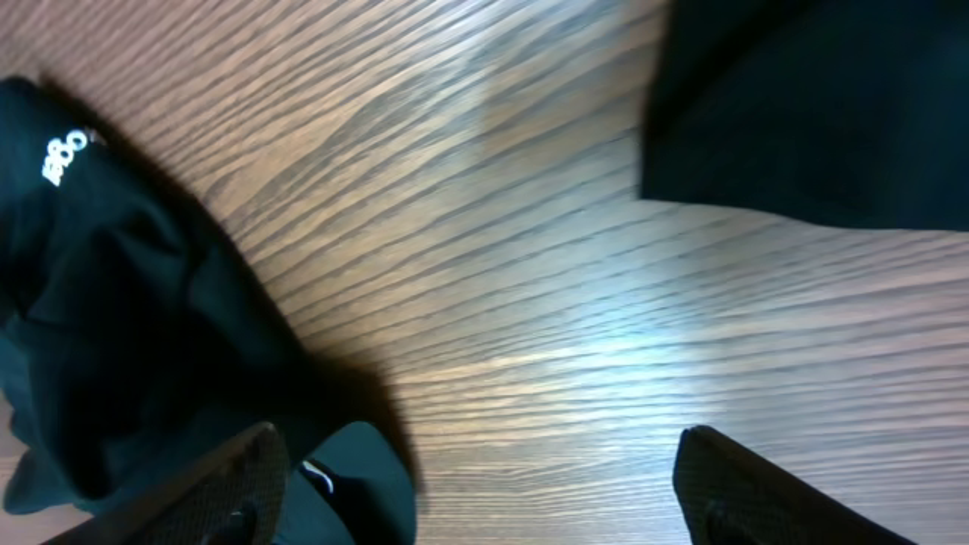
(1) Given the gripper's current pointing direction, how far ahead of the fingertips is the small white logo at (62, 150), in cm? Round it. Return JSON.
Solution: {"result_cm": 12}
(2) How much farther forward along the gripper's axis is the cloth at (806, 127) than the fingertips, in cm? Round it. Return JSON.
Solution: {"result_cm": 6}
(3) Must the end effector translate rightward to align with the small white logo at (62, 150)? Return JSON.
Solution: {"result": false}
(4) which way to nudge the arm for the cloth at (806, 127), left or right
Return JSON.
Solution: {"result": "right"}
